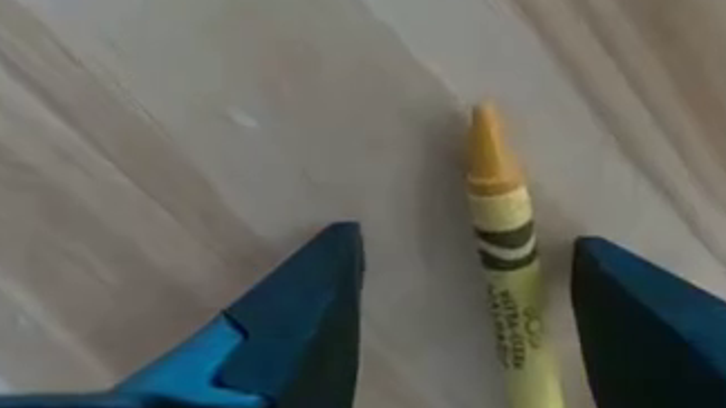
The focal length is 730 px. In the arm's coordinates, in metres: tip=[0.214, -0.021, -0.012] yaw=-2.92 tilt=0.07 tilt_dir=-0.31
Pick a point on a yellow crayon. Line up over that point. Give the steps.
Yellow crayon: at (507, 303)
Going straight down, the gripper lands at: (486, 261)
Gap right in the image ≈ 0.003 m
Gap up in the image ≈ -0.006 m
Image right, in the arm's axes = (cos(yaw), sin(yaw)) = (cos(-2.92), sin(-2.92)) = (-0.976, -0.220)
Image up, in the arm's axes = (-sin(yaw), cos(yaw)) = (0.220, -0.976)
Move = gap right × image right + gap up × image up = 0.003 × (-0.976, -0.220) + (-0.006) × (0.220, -0.976) = (-0.004, 0.005) m
New position = tip + move = (0.214, -0.021) + (-0.004, 0.005) = (0.210, -0.016) m
Distance to move = √((-0.004)² + 0.005²) = 0.006 m
Lined up already (within 0.02 m)? 0.006 < 0.02, so yes
